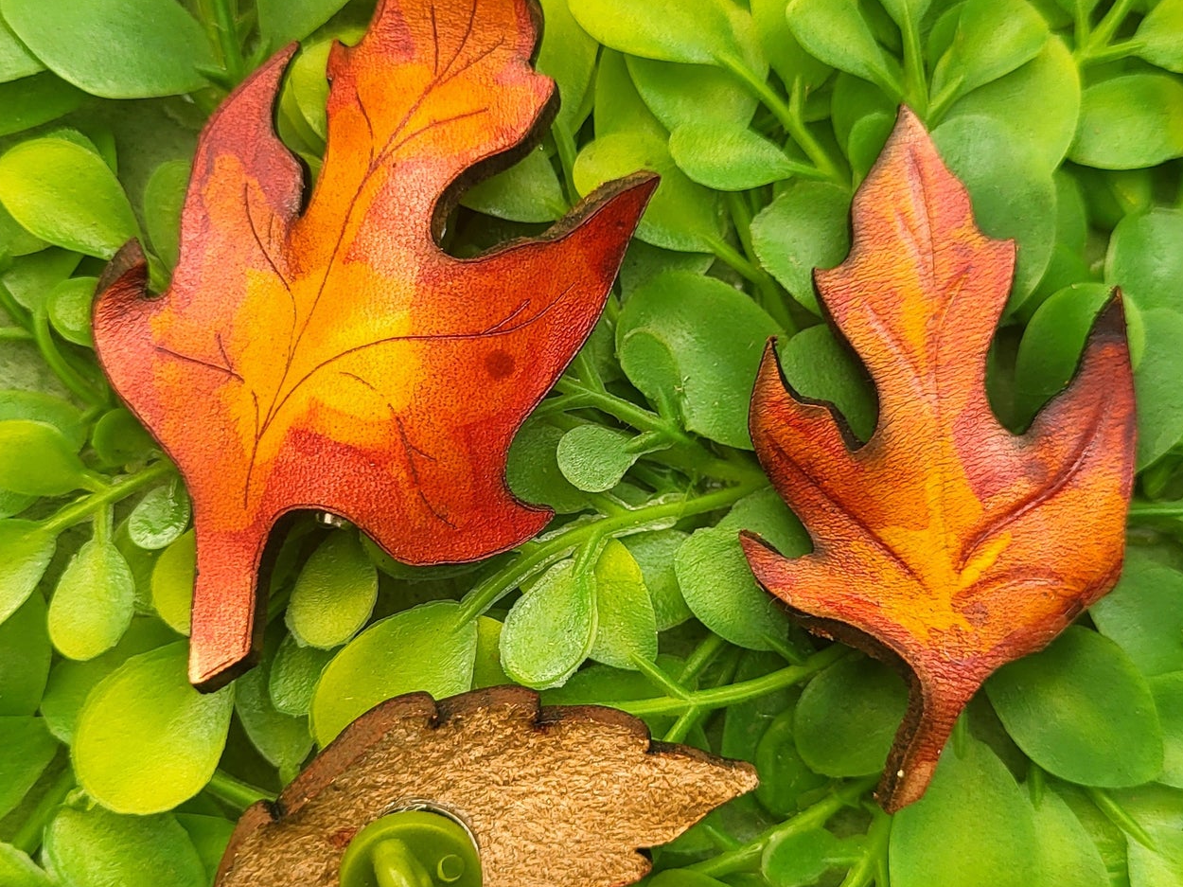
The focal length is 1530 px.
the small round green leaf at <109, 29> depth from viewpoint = 12.9cm
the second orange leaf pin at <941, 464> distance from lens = 12.1cm
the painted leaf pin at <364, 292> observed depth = 12.5cm
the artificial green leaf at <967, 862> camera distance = 12.2cm
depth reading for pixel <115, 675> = 12.7cm
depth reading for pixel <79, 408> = 13.2cm
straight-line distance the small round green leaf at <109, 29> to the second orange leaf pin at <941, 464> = 7.8cm
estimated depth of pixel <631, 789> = 12.1cm
